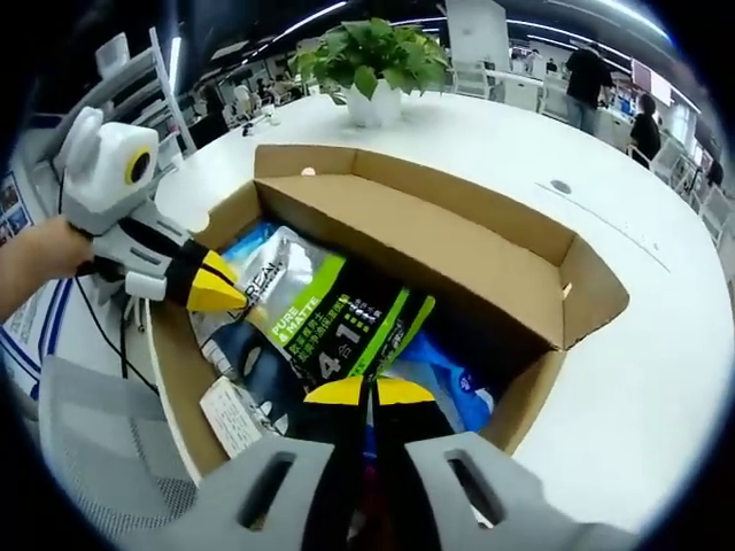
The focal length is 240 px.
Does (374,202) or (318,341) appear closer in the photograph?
(318,341)

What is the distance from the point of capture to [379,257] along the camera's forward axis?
0.465 ft

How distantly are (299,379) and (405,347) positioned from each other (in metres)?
0.068

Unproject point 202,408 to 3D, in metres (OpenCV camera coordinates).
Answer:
(-0.101, 0.083, 0.104)

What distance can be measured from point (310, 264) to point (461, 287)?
112mm

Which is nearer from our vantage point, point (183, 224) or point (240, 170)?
point (183, 224)

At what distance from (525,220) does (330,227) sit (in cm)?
18.3

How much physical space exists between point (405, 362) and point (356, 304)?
45 mm

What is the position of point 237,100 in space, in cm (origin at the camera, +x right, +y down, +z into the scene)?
(-306.2, -399.9, 398.2)

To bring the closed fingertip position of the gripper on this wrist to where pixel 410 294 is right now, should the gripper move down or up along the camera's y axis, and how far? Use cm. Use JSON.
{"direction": "up", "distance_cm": 4.2}

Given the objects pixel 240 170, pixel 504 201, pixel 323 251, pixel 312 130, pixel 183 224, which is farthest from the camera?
pixel 312 130

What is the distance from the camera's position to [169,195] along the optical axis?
621 mm

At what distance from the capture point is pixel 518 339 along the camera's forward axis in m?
0.092

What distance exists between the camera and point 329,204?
17.6 centimetres

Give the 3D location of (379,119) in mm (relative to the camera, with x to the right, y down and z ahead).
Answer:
(28, -376, 516)

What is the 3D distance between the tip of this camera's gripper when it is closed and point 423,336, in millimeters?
27

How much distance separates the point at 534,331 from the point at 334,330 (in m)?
0.109

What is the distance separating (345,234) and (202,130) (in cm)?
294.2

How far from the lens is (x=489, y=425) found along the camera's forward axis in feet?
0.285

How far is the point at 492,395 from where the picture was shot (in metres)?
0.107

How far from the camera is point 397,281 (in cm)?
14.1

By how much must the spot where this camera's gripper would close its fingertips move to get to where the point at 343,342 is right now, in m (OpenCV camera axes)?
(-0.026, -0.014, 0.009)

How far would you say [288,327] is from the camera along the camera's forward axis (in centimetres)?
15.4

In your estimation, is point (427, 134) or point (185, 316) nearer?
point (185, 316)

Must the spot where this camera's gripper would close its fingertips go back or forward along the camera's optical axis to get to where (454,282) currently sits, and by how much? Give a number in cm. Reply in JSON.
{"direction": "back", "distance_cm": 1.9}

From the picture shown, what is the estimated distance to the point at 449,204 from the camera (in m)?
0.249

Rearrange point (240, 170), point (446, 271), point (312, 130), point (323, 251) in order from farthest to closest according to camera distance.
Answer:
point (312, 130), point (240, 170), point (323, 251), point (446, 271)
